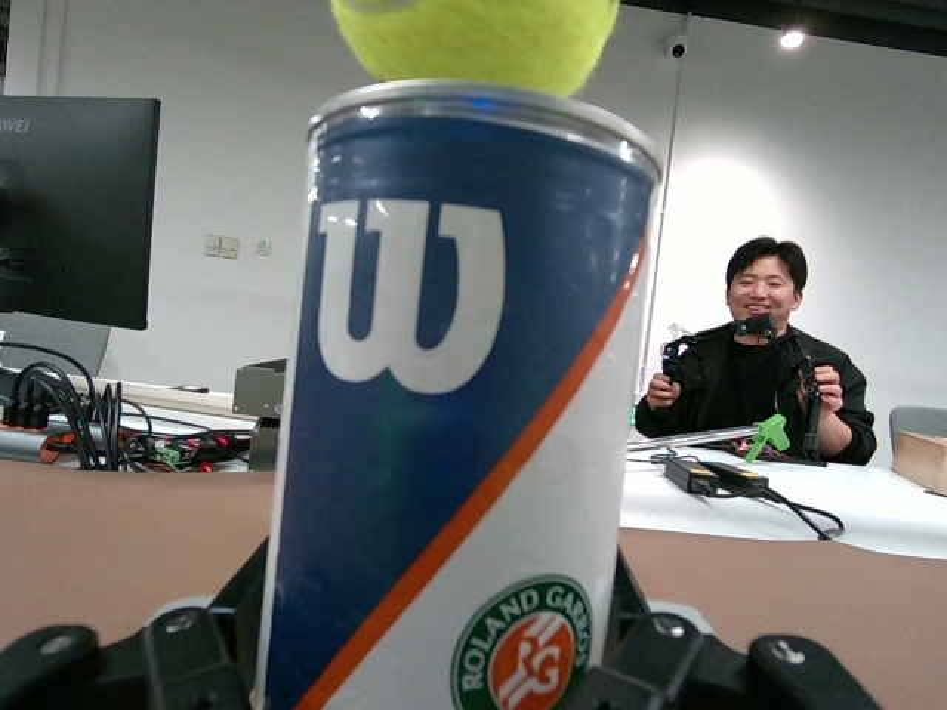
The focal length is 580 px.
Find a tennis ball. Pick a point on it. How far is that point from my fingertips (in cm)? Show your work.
Where the fingertips would meet: at (442, 578), depth ≈ 16.4 cm
Tennis ball: at (474, 36), depth ≈ 10.9 cm
Forward = object depth - fingertip depth = 10.9 - 16.4 = -5.5 cm
Right of the fingertips ≈ 1.0 cm
Down from the fingertips ≈ -12.5 cm
Distance = √(forward² + right² + down²) = √((-5.5)² + 1.0² + (-12.5)²) = 13.7 cm
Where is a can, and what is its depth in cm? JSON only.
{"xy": [460, 416], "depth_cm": 9.2}
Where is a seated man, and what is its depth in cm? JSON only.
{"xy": [758, 363], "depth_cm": 142.0}
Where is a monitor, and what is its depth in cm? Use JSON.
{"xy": [74, 207], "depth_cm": 79.4}
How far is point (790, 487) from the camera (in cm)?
95.1
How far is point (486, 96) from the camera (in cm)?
8.8
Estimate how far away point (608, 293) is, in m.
0.100
